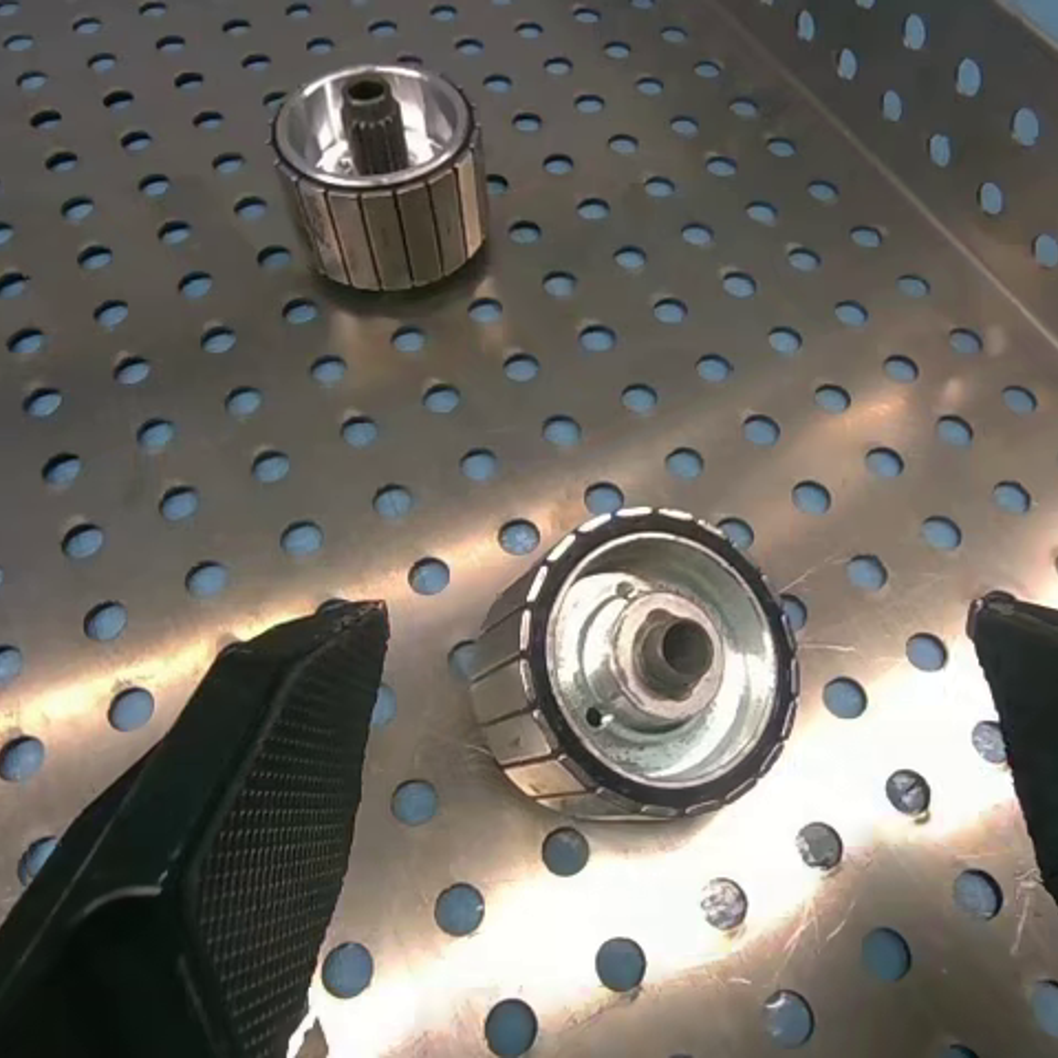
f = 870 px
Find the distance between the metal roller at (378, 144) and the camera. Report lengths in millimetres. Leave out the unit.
170

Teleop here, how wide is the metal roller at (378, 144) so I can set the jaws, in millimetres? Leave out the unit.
39

